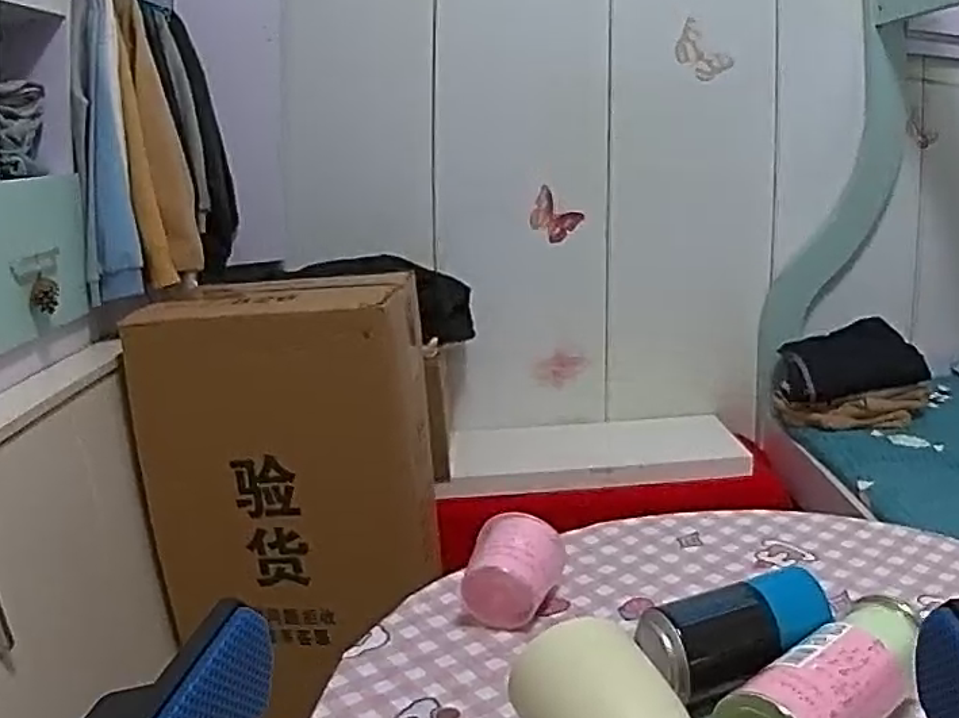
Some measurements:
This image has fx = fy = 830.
If the wrist camera rolled 180 degrees about its lens axis, on which side of the pink cup would the pink-and-green can at [817, 683] appear, left or right?
Left.
Sorting objects by depth in ascending order, with depth measured from the camera, which comes first, the red-and-white low platform or the pink-and-green can at [817, 683]?
The pink-and-green can.
Working leftmost-first in the camera view, which should be grasped before the other, the black-and-blue can at [736, 619] or the pink cup?
The pink cup.
Sorting the pink-and-green can at [817, 683] and the pink cup by pixel row counted from the top, largest first, which ends up first in the list: the pink cup or the pink-and-green can at [817, 683]?
The pink-and-green can.
Splitting the image down the middle and listing items per half, on which half's list, right or left, does the pink-and-green can at [817, 683] not appear?
Left.
To stretch a string straight from the camera to one object, which needs the longer string, the red-and-white low platform or the pink-and-green can at [817, 683]?
The red-and-white low platform.
